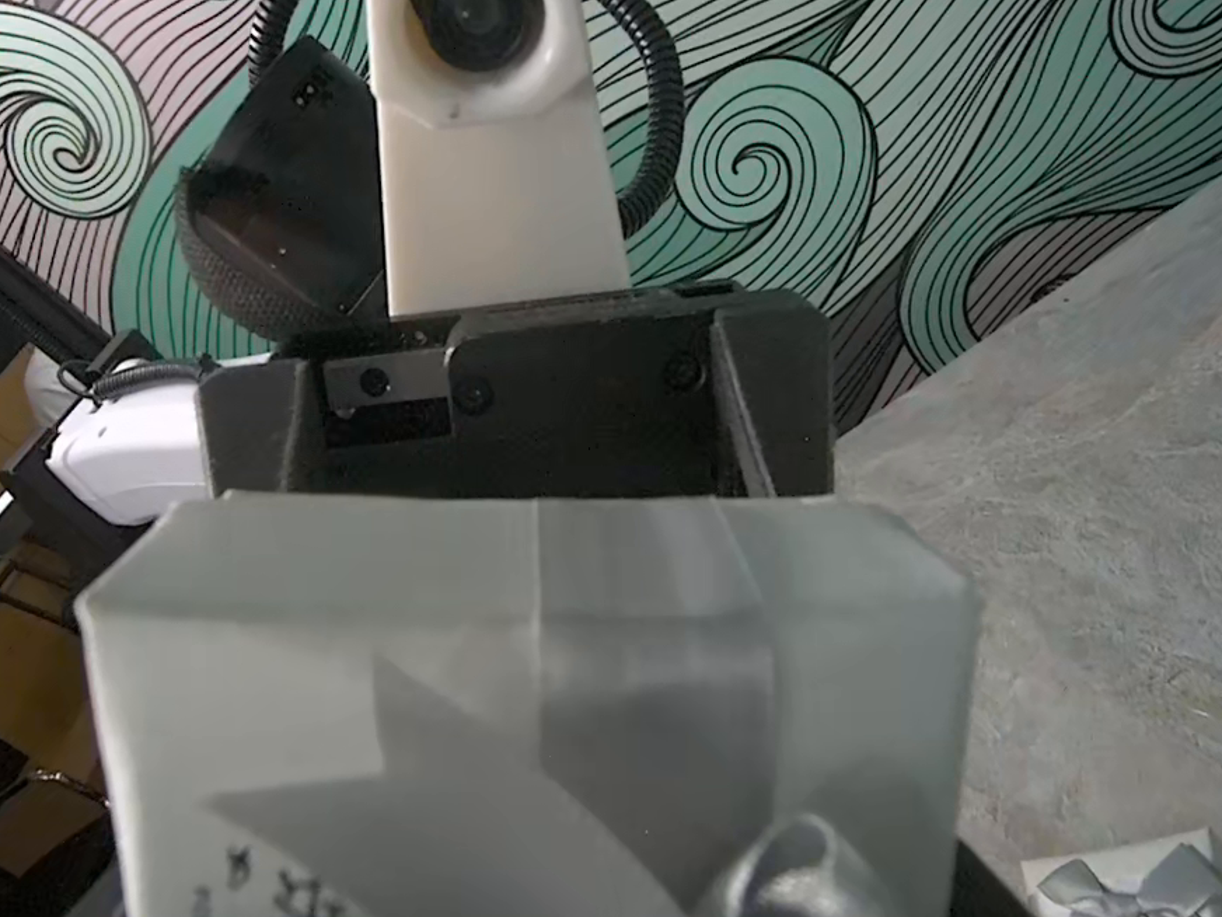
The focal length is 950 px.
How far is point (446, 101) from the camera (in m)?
0.17
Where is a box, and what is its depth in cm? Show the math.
Location: (464, 724)
Opposite edges: (121, 849), (955, 849)
Apparent span = 955 - 121 = 834 px
Physical span ≈ 6.7 cm
Depth = focal length * physical span / apparent span = 950 * 6.7 / 834 = 7.6 cm
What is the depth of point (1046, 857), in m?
0.43
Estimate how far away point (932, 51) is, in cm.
66.0
